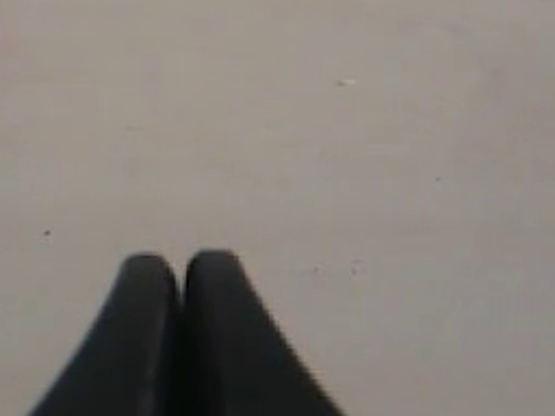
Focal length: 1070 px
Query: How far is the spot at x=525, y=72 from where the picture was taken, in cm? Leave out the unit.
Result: 44.5
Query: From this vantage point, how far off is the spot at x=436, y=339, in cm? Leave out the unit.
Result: 34.6
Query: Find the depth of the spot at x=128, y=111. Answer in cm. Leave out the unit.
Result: 41.8
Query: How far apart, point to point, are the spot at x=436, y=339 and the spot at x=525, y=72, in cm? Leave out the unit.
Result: 14.8
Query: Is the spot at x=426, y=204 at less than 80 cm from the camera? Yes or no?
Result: yes
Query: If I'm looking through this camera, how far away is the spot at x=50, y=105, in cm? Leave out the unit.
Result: 41.9
